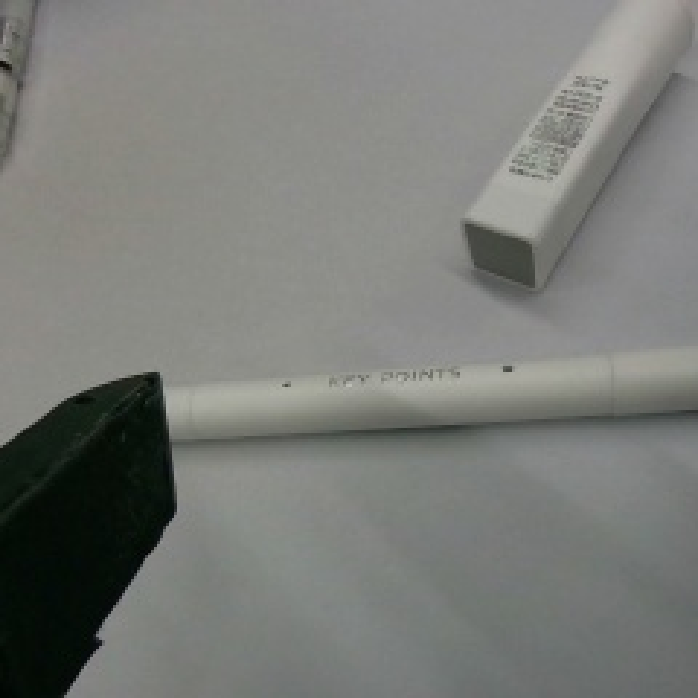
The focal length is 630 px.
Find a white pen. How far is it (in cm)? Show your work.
Pixel: (458, 391)
Edges: (462, 368), (467, 424)
Size in the image = √((467 − 462)² + (424 − 368)²) = 56 px
True size ≈ 1.1 cm
Distance = focal length × true size / size in the image = 630 × 1.1 / 56 = 12.4 cm
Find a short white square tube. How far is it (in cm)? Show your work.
Pixel: (583, 138)
Edges: (539, 108), (619, 156)
Size in the image = √((619 − 539)² + (156 − 108)²) = 93 px
True size ≈ 2.3 cm
Distance = focal length × true size / size in the image = 630 × 2.3 / 93 = 15.6 cm
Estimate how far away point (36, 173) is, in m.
0.22
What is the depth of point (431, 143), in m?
0.19
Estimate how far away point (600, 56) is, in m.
0.16
